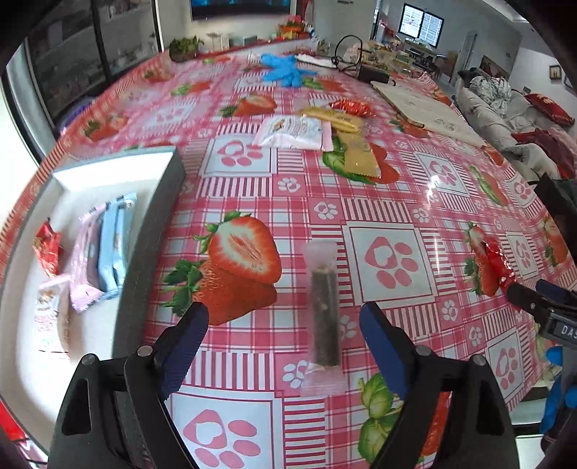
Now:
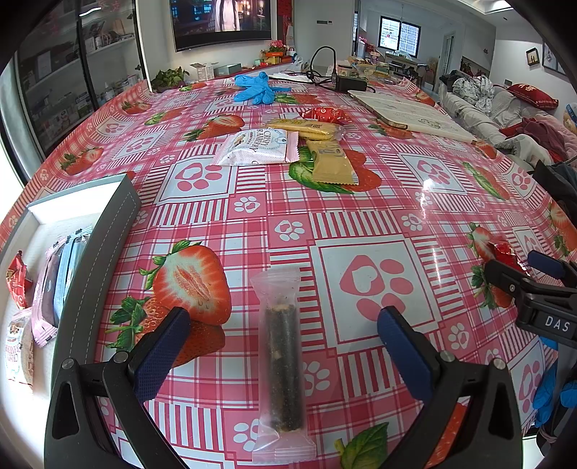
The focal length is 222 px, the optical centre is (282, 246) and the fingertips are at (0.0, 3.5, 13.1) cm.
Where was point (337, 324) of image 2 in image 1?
[362, 288]
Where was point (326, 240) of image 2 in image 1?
[355, 221]
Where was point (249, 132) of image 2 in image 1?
[288, 118]
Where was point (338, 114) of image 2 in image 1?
[364, 108]
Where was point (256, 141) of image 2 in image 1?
[295, 128]
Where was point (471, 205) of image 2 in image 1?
[472, 207]
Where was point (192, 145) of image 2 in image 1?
[228, 122]
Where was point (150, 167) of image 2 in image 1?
[188, 139]
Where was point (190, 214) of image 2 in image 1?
[237, 188]
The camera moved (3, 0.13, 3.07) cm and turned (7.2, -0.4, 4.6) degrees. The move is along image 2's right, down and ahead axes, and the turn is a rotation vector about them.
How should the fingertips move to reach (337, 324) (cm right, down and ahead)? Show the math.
Same point in image 1: (362, 288)
Lens distortion: small
Corrected for the turn = (362, 288) rotated by (-7.2, 0.4, -4.6) degrees = (371, 311)
Parallax in x = 371 - 337 = 34 px
Pixels from centre = 371 - 282 = 89 px
Depth = (focal length * move right - pixels from centre * move ahead) / parallax = (222 * 3 - 89 * 3.07) / 34 = (666 - 273.23) / 34 = 392.77 / 34 = 11.6 cm
Right of the camera ≈ 3.0 cm
Down from the camera ≈ 4.4 cm
Offset = (right, down, depth) - fingertips = (3.0, 4.4, 11.6) - (0.0, 3.5, 13.1) = (3.0, 0.9, -1.5) cm
Between the fingers? maybe
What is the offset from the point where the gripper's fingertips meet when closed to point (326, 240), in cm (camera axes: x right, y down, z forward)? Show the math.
Same point in image 1: (355, 221)
Lens distortion: too large to triangulate
Depth ≈ 14.1 cm
Right of the camera = (x - centre x) * depth / focal length = (326 - 282) * 14.1 / 222 = 2.8 cm
Down from the camera = (y - centre y) * depth / focal length = (240 - 246) * 14.1 / 222 = -0.4 cm
Offset = (right, down, depth) - fingertips = (2.8, -0.4, 14.1) - (0.0, 3.5, 13.1) = (2.8, -3.9, 1.0) cm
Between the fingers? no
